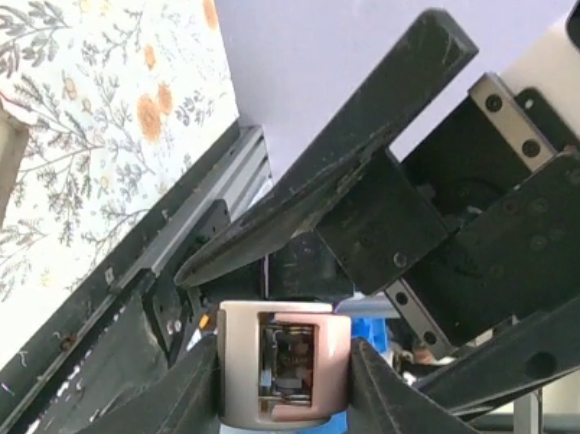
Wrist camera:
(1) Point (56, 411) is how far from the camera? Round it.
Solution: approx. 33 cm
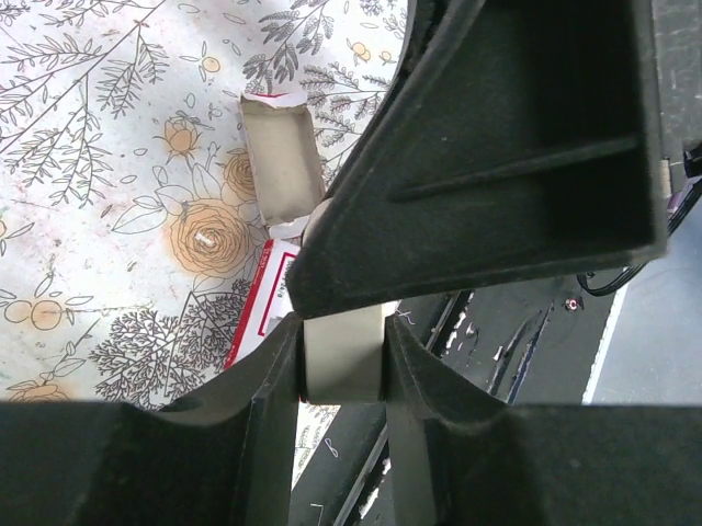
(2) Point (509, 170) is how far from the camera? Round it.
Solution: approx. 9 cm
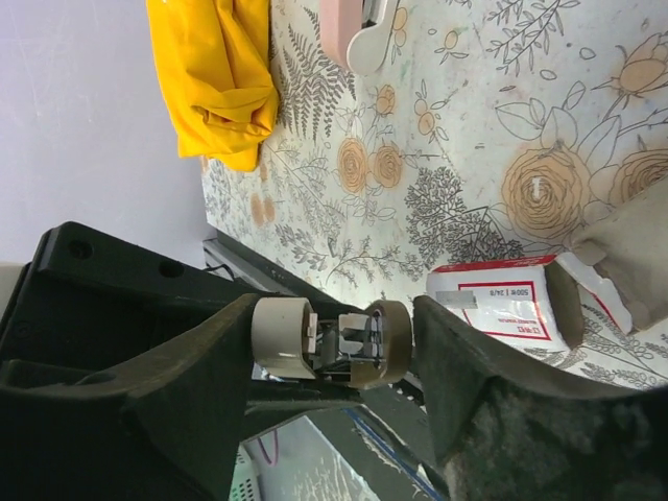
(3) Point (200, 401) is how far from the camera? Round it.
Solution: approx. 9 cm
